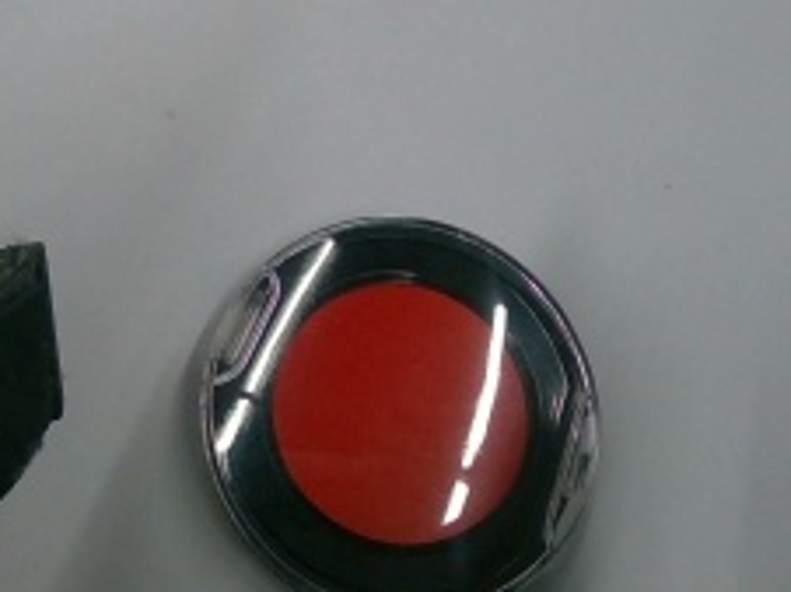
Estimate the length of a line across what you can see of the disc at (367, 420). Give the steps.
True span ≈ 6.4 cm
Edges: (201, 420), (596, 420)
Span in pixels = 596 - 201 = 395 px
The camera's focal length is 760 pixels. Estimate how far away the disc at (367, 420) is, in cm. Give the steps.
Depth = focal length × true span / span in pixels = 760 × 6.4 / 395 = 12.3 cm
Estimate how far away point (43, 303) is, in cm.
7.8
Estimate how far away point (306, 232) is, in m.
0.140
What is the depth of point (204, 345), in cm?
12.8
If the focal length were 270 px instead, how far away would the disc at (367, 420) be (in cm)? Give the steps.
Depth = focal length × true span / span in pixels = 270 × 6.4 / 395 = 4.4 cm
